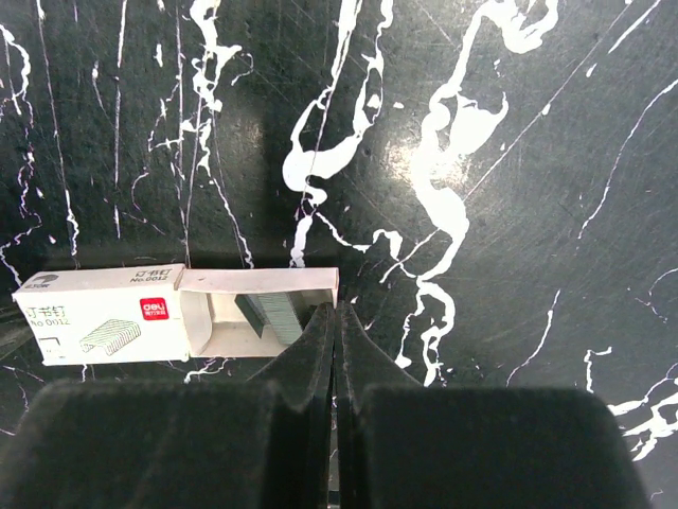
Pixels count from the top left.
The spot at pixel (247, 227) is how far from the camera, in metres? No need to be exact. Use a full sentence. From the lens, the spot at pixel (247, 227) is about 0.14 m away.
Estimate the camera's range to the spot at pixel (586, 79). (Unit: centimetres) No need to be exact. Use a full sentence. Along the camera's viewing axis, the spot at pixel (586, 79) is 12 cm out.
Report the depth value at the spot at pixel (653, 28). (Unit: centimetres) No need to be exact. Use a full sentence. From where the picture was taken, the spot at pixel (653, 28) is about 11 cm away.
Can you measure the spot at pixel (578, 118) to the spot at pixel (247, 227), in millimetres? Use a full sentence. The 3D distance between the spot at pixel (578, 118) and the spot at pixel (247, 227) comes to 109 mm.
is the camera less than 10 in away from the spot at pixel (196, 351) yes
